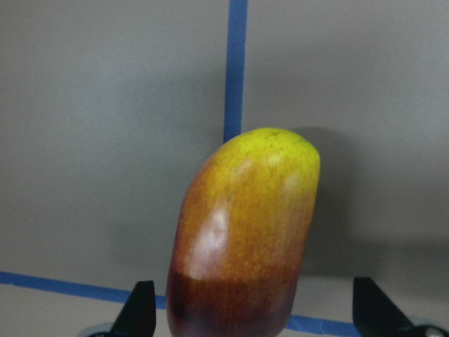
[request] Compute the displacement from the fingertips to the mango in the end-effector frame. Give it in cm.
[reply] left: 0.4, up: 3.2 and back: 2.6
